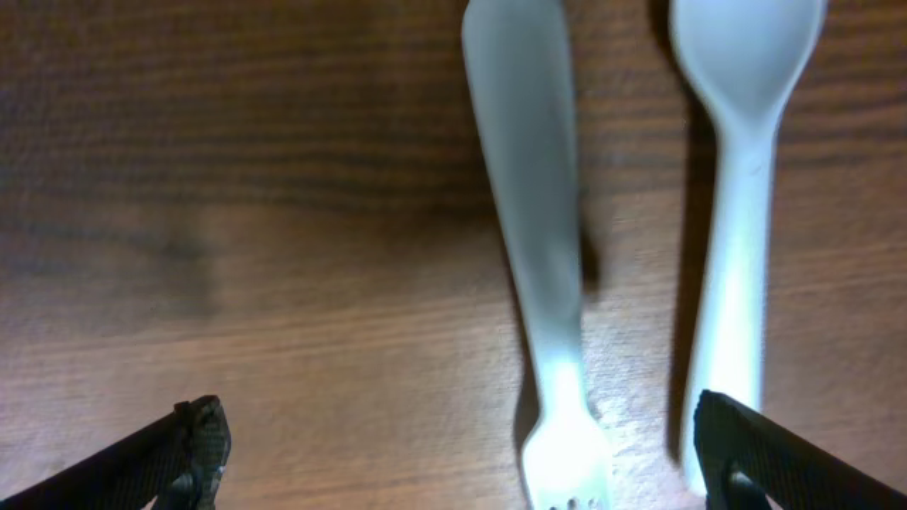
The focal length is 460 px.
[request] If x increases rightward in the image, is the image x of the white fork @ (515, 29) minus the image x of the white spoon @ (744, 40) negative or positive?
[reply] negative
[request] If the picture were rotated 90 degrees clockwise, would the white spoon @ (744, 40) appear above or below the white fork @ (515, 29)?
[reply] below
